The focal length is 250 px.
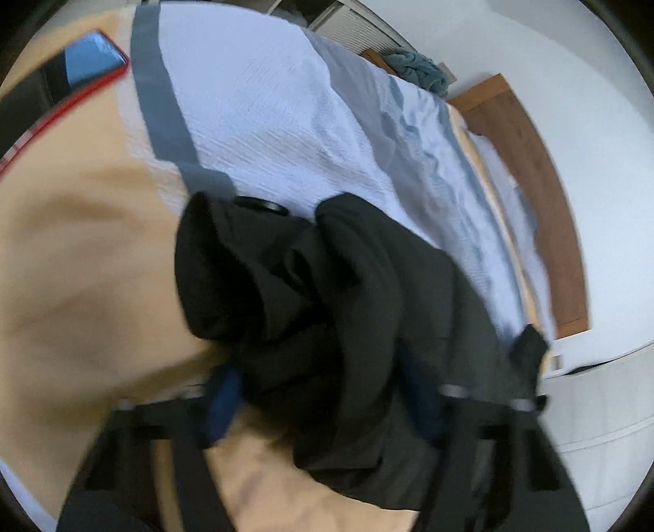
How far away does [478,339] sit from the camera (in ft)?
0.54

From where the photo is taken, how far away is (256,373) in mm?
92

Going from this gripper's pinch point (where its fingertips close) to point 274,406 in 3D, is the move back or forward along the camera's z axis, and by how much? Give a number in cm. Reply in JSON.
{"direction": "back", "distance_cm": 3.3}

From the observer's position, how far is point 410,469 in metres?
0.10

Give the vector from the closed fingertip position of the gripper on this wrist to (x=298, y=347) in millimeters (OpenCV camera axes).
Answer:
(-9, -7, -37)

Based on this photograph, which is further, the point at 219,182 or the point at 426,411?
the point at 219,182

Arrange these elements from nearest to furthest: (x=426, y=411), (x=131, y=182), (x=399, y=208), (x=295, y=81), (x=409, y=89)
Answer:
(x=426, y=411)
(x=131, y=182)
(x=295, y=81)
(x=399, y=208)
(x=409, y=89)

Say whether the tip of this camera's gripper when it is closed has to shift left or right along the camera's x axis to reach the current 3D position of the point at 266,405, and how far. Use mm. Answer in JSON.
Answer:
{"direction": "left", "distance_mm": 25}

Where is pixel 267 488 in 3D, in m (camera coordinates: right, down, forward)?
(-0.031, 0.118, 0.100)

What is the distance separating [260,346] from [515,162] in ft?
5.73

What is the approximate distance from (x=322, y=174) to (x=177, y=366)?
0.515 feet

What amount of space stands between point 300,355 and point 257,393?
0.091 feet

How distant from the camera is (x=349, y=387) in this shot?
0.272ft

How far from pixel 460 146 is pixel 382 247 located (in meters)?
0.92

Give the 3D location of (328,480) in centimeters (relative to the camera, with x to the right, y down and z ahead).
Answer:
(0.3, 10.9, 10.1)

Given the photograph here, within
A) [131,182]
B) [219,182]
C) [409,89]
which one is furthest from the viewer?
[409,89]

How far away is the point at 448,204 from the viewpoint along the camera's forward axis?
379mm

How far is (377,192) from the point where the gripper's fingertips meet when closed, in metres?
0.15

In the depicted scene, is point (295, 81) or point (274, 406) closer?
point (274, 406)

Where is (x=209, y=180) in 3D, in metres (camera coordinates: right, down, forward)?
(-0.060, -0.050, 0.117)

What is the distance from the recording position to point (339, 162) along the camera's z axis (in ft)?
0.64

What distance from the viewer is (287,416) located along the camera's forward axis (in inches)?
3.81

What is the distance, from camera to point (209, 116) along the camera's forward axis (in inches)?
4.78

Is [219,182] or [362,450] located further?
[219,182]

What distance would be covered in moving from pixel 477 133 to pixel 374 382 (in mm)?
1724

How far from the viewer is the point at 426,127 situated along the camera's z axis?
1.524ft

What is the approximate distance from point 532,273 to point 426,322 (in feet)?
4.97
